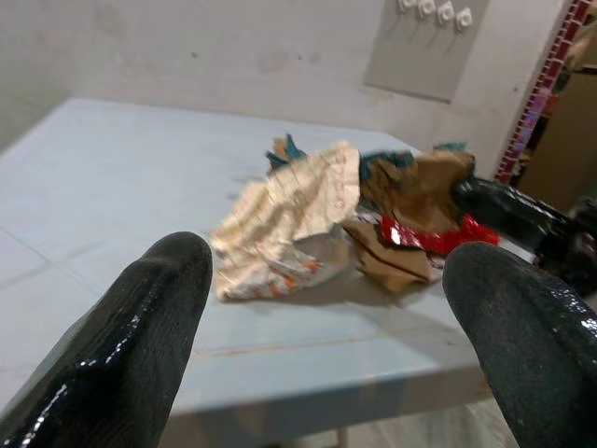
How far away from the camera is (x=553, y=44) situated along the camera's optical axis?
119.1cm

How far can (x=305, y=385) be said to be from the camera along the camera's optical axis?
0.687 ft

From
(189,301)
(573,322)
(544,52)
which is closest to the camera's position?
(573,322)

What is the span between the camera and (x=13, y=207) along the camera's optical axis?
0.321 m

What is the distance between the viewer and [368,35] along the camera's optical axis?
922mm

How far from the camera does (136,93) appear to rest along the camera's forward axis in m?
0.842

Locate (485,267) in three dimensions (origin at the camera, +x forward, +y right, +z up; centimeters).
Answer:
(8.7, 4.2, -1.0)

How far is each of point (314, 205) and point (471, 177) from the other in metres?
0.110

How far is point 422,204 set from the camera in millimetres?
272

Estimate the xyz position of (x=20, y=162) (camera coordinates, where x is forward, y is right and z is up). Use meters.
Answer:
(0.419, -0.317, 0.067)

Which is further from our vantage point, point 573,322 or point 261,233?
point 261,233

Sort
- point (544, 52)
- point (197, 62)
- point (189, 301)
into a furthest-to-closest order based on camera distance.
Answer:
point (544, 52) > point (197, 62) > point (189, 301)

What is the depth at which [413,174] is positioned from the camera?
10.41 inches

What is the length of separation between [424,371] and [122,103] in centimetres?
85.5

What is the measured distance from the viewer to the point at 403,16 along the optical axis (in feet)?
3.056

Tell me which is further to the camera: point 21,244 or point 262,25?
point 262,25

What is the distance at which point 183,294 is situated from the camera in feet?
0.263

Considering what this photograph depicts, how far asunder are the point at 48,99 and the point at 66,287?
799mm

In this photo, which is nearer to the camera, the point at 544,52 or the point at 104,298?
the point at 104,298

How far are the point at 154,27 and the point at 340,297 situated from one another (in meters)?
0.792

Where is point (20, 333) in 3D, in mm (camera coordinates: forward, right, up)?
(202, -153, -60)

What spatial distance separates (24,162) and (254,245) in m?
0.326
